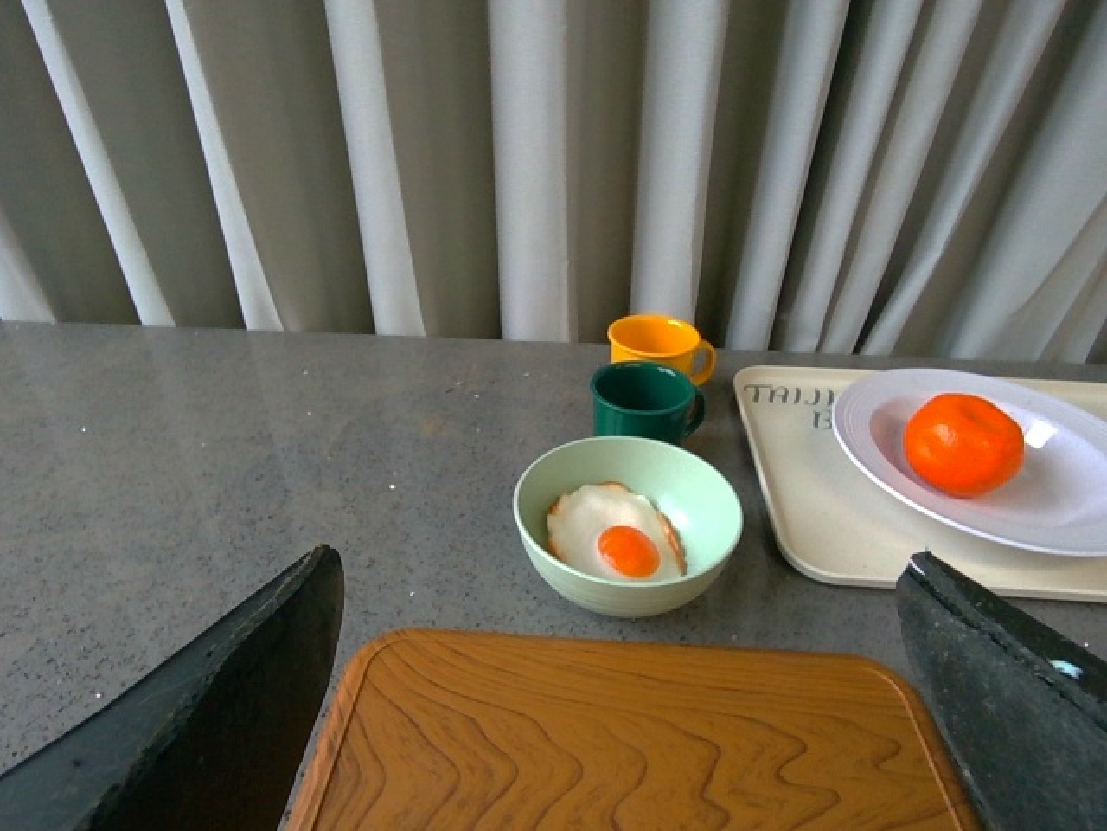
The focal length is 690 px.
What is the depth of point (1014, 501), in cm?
48.9
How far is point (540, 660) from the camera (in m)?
0.36
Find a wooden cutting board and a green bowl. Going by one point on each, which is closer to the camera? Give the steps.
Wooden cutting board: pixel (623, 736), depth ≈ 32.2 cm
Green bowl: pixel (701, 521), depth ≈ 42.6 cm
Comparison: 32.2 < 42.6
Answer: wooden cutting board
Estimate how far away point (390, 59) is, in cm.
54.6
